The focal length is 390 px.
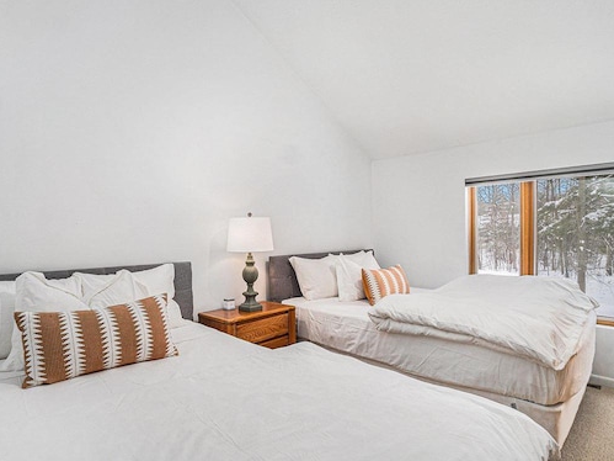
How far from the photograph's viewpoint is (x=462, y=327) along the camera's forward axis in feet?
7.15

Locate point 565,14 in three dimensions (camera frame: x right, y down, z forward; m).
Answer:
(1.53, -1.29, 2.47)

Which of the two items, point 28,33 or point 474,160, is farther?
point 474,160

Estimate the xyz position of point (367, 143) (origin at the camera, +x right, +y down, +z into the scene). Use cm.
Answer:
(65, -94, 434)

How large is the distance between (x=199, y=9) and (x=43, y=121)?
1.52 metres

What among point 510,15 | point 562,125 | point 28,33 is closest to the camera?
point 28,33

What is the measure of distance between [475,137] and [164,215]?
2841 mm

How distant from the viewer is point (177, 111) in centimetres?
282

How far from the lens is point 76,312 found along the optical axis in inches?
63.3

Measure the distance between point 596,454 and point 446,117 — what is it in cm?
264

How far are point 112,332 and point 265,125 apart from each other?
2335 millimetres

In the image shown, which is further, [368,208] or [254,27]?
[368,208]

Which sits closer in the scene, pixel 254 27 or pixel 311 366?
pixel 311 366

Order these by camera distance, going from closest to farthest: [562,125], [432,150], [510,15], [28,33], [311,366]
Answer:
1. [311,366]
2. [28,33]
3. [510,15]
4. [562,125]
5. [432,150]

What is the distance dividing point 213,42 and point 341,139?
1659 millimetres

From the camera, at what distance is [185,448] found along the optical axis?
3.25 feet

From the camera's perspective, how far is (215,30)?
310 centimetres

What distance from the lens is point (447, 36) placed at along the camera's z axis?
2.87 metres

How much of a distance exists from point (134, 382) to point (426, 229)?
3.32 m

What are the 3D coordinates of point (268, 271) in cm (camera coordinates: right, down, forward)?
(-34, 37, 341)

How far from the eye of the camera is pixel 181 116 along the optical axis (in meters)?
2.84

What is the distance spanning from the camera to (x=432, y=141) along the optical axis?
3945 millimetres

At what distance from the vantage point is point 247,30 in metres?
3.35
